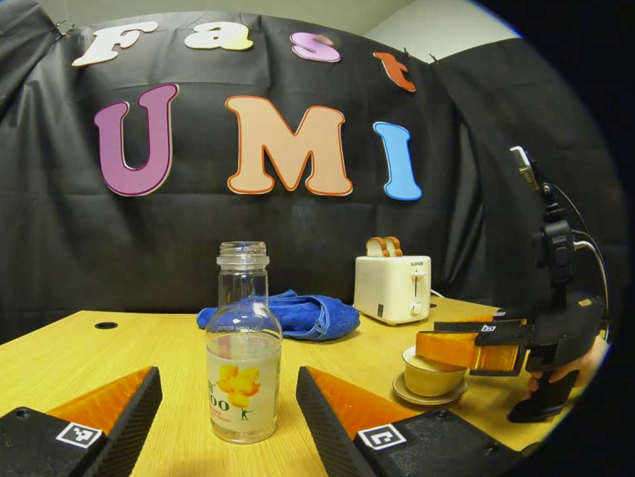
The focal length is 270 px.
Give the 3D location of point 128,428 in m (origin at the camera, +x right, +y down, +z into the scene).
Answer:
(-0.066, 0.087, 0.059)

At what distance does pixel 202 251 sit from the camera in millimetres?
561

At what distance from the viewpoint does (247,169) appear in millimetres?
582

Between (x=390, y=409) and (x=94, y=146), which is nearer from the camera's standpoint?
(x=390, y=409)

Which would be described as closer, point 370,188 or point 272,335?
point 272,335

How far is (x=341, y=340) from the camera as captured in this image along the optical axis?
0.445m

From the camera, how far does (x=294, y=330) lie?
0.458m

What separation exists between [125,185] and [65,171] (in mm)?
205

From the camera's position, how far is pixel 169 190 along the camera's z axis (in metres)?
0.527

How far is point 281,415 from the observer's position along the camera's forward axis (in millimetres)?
207

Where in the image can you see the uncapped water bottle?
(244, 350)

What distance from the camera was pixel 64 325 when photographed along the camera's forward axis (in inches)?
13.48

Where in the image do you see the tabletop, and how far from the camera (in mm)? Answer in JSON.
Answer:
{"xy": [49, 361], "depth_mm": 193}

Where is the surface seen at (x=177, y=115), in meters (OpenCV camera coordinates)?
(-0.314, -0.358, 0.531)

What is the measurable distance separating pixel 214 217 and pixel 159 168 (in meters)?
0.187

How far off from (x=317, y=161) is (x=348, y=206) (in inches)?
5.90

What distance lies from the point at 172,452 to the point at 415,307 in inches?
19.88

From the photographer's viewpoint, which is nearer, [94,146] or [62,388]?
[62,388]

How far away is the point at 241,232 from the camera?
58.7 centimetres
